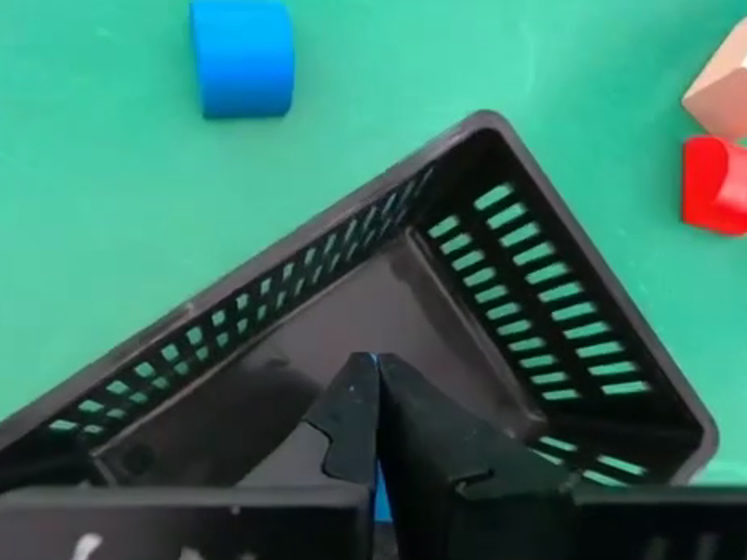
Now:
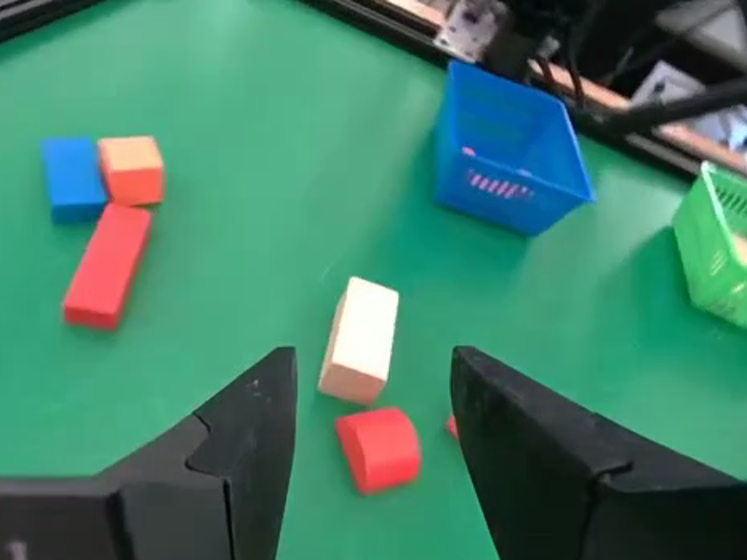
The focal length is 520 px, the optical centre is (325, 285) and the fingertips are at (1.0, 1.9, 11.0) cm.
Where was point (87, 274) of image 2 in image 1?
out of view
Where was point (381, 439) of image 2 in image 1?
out of view
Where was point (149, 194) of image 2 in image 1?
out of view
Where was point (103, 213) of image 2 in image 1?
out of view
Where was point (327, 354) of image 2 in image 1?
[716, 59]
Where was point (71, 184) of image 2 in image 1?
out of view
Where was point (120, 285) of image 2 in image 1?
out of view
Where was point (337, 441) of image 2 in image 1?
[680, 163]
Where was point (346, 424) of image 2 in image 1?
[720, 146]
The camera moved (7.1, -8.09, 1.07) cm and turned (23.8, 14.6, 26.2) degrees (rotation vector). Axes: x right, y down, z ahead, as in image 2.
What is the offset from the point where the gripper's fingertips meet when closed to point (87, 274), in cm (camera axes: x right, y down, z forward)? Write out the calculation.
Same point in image 1: out of view, so can't triangulate
Depth by eye ≈ 26.1 cm
Right of the camera ≈ -12.1 cm
Down from the camera ≈ -0.6 cm
Offset = (right, down, depth) - fingertips = (-12.1, -0.6, 26.1) - (1.0, 1.9, 11.0) = (-13.1, -2.5, 15.1) cm
Is that point where the fingertips would close? no
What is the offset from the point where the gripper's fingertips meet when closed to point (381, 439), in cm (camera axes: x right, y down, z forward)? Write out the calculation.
Same point in image 1: out of view, so can't triangulate
Depth by eye ≈ 24.4 cm
Right of the camera = (x - centre x) * depth / focal length = (381 - 325) * 24.4 / 520 = 2.6 cm
Down from the camera = (y - centre y) * depth / focal length = (439 - 285) * 24.4 / 520 = 7.2 cm
Offset = (right, down, depth) - fingertips = (2.6, 7.2, 24.4) - (1.0, 1.9, 11.0) = (1.6, 5.3, 13.4) cm
Is that point where the fingertips would close? no
